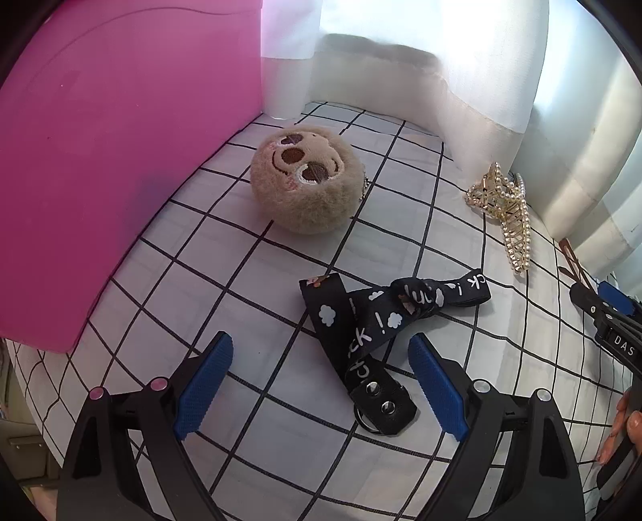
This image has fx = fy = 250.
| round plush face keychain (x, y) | column 305, row 180 |
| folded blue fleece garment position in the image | no folded blue fleece garment in view |
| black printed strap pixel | column 373, row 329 |
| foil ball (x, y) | not in frame |
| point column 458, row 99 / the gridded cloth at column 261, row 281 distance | 206 millimetres |
